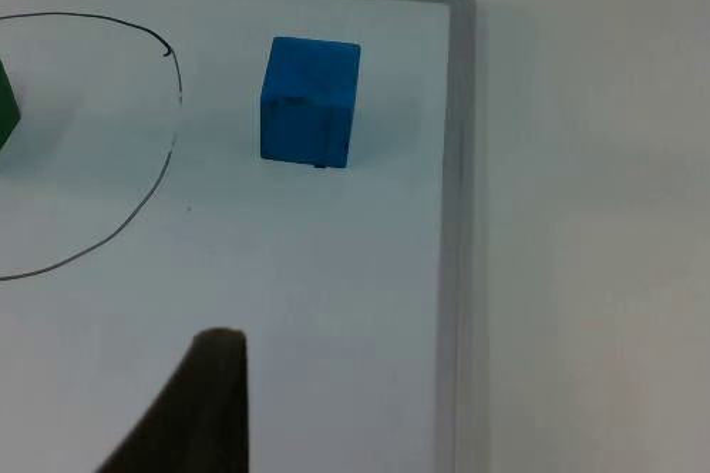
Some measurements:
Question: distance camera the blue cube
Answer: ~17.8 inches

Question: Quick check: the blue cube wider than 4 inches?
Answer: no

